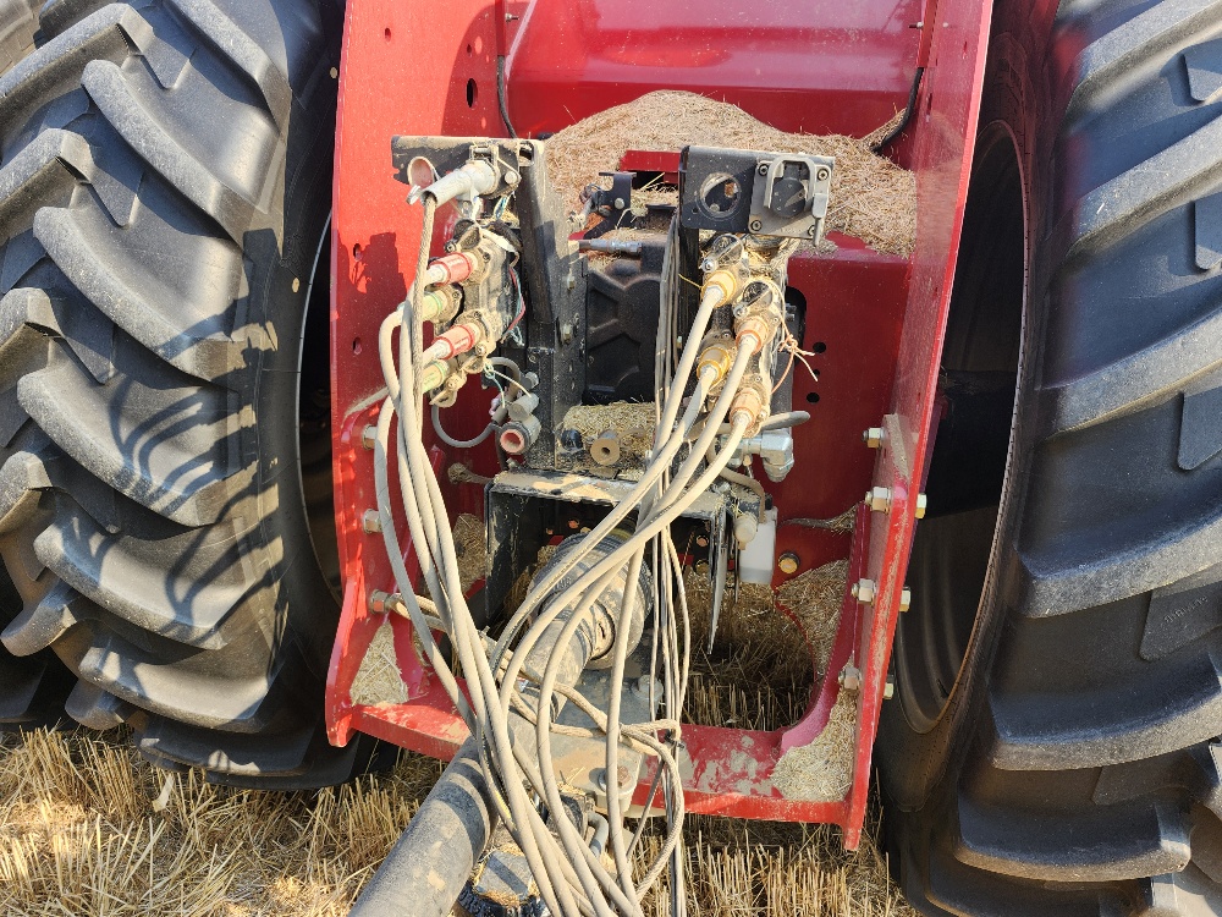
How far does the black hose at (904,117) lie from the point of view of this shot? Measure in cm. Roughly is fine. 227
